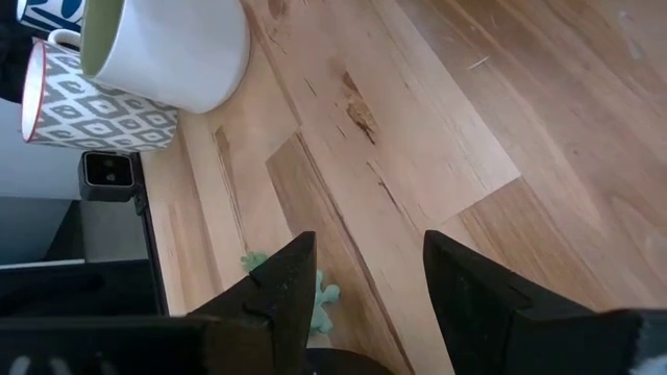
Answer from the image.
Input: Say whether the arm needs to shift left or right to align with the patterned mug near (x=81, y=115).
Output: left
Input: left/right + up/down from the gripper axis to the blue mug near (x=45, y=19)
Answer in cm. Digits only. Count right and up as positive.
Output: [-30.9, 9.7]
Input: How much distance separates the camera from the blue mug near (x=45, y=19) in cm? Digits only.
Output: 33.8
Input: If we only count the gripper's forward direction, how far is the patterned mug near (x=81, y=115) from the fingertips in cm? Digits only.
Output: 17.5
